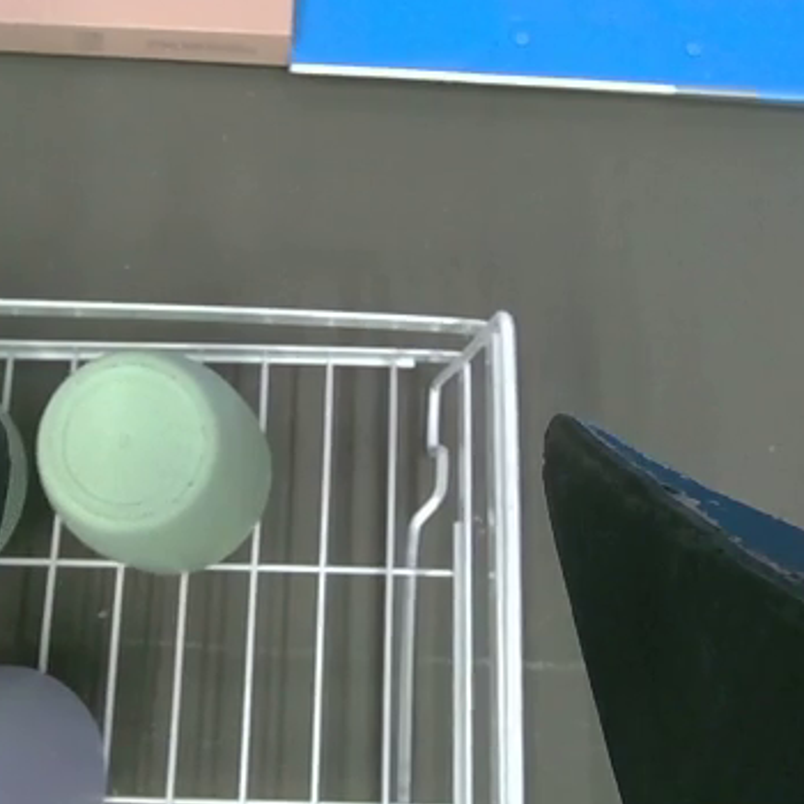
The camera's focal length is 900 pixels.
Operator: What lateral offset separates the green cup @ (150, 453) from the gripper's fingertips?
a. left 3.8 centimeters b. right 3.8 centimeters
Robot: a
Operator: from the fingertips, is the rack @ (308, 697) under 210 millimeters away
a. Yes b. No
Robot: b
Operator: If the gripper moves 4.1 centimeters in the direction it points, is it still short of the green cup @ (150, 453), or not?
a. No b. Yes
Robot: b
